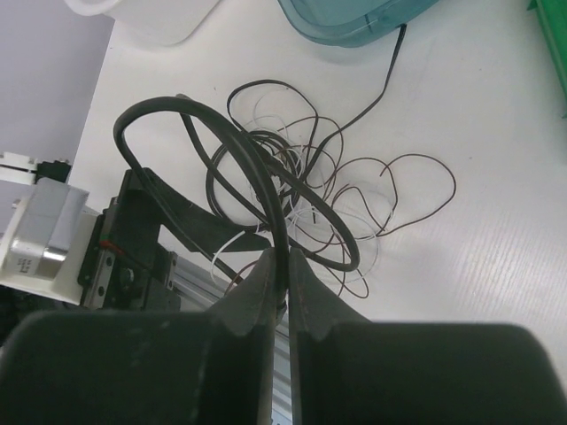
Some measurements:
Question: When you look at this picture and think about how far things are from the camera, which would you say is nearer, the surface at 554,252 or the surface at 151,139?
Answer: the surface at 554,252

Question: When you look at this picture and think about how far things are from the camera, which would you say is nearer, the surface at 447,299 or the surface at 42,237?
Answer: the surface at 42,237

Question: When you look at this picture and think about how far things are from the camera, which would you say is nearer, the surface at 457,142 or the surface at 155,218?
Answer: the surface at 155,218

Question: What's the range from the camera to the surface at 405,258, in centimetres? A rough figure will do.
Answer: 41 cm

